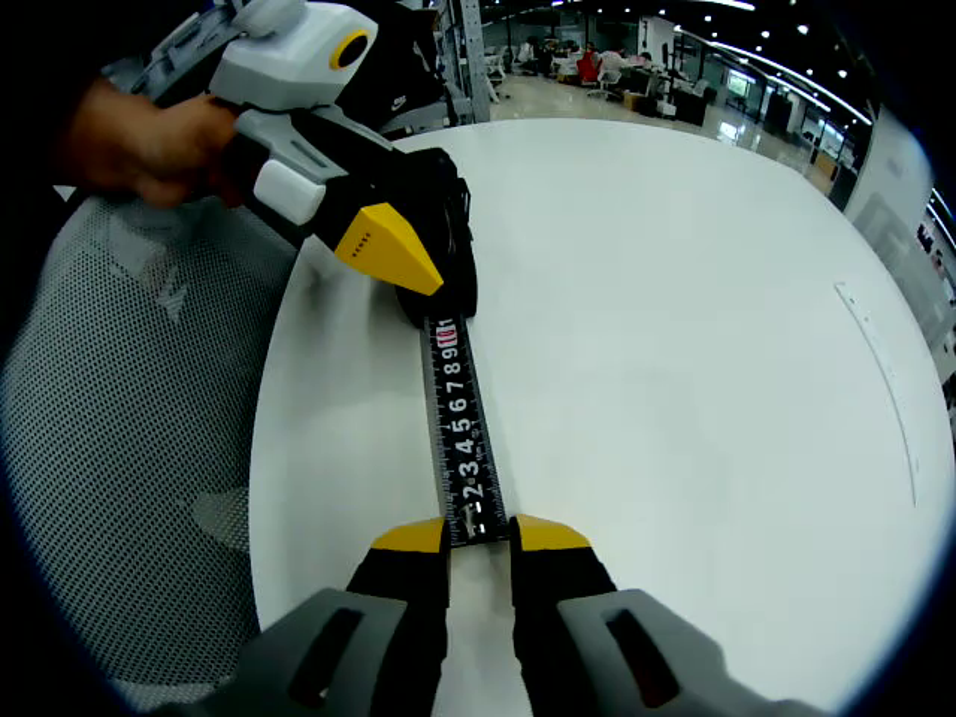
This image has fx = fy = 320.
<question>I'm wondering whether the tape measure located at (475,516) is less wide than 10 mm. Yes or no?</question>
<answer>No.</answer>
